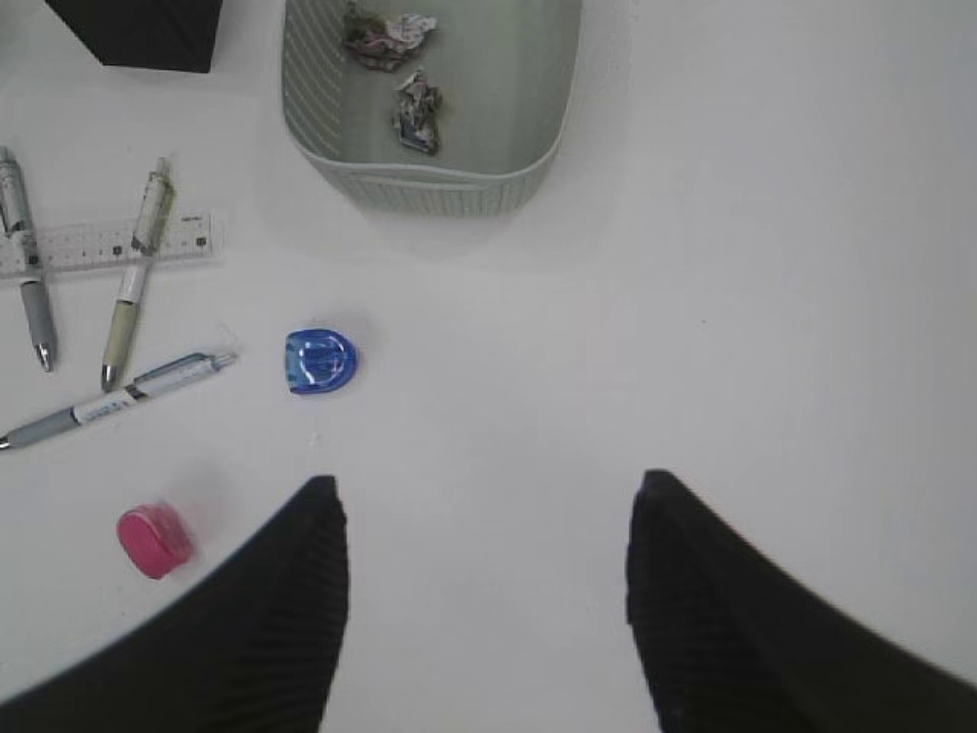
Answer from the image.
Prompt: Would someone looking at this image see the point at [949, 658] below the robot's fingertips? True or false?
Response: True.

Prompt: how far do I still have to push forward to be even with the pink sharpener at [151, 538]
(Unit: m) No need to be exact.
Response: 0.22 m or so.

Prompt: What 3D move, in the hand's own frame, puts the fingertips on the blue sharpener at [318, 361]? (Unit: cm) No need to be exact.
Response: Go 9 cm left, 12 cm down and 30 cm forward.

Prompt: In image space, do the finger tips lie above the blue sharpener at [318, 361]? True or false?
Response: False.

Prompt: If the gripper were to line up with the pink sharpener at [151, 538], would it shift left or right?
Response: Left, judging by the image.

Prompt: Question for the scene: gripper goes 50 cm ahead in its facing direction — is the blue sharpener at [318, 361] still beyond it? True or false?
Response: False.

